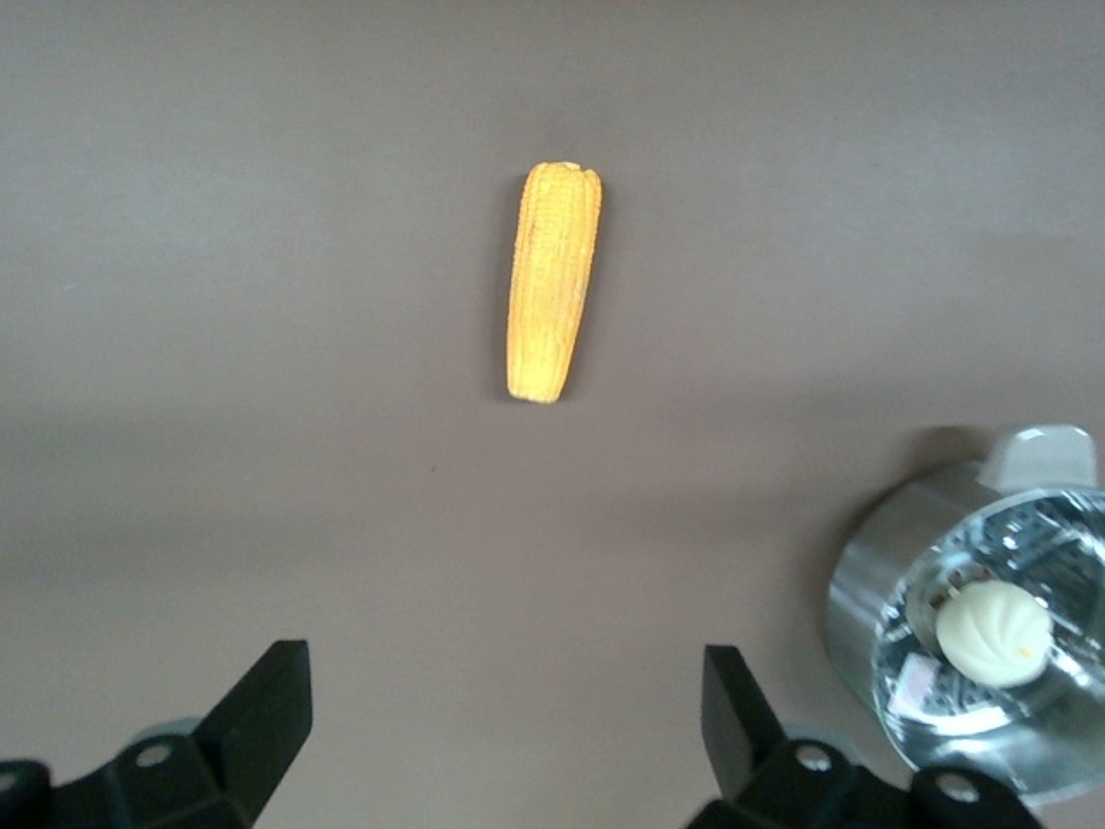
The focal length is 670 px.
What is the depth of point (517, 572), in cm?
51.3
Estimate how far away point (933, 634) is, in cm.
54.0
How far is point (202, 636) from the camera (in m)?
0.511
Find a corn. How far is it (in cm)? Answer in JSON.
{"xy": [561, 197], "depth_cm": 41.4}
